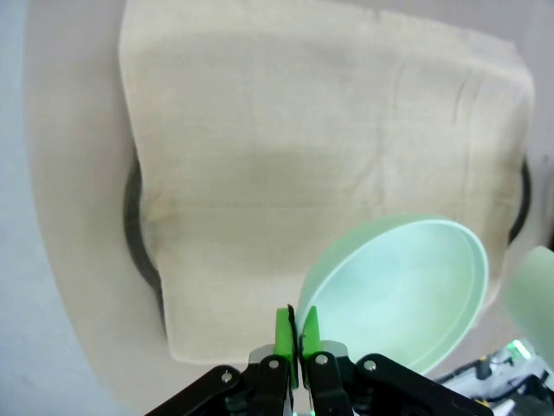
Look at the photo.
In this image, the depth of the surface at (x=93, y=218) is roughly 9.6 inches.
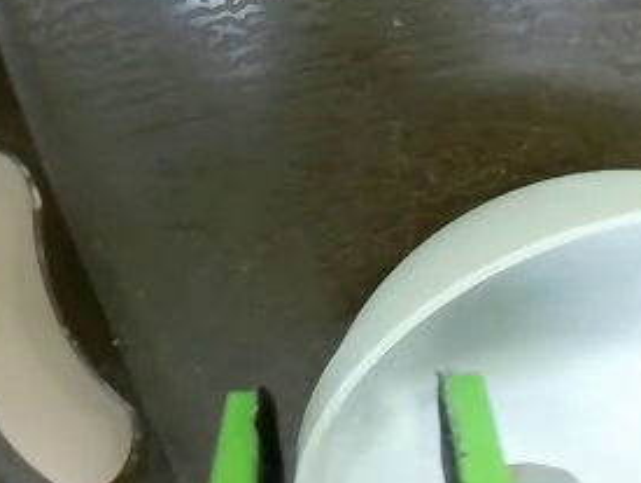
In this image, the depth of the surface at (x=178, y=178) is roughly 6.6 inches.
